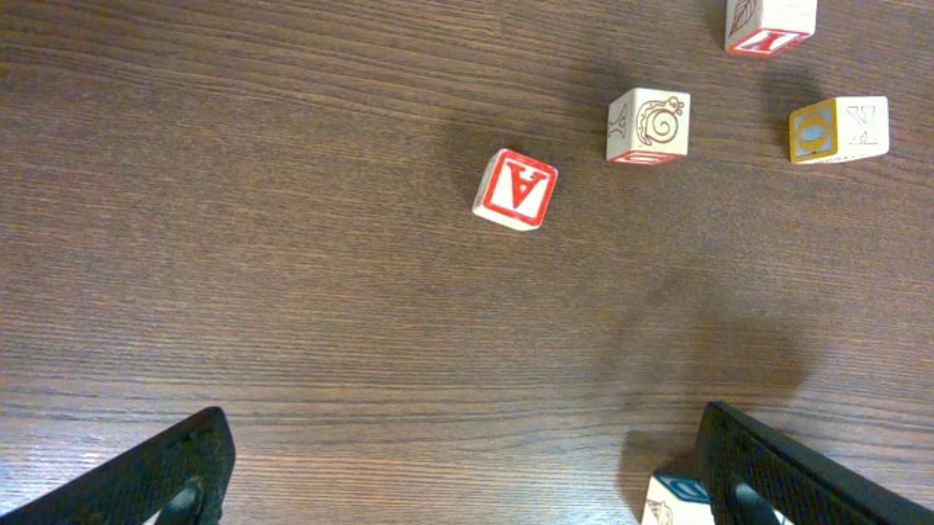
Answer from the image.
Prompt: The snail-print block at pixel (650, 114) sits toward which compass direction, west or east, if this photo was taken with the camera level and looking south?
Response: west

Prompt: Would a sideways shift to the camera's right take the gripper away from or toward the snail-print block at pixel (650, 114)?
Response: toward

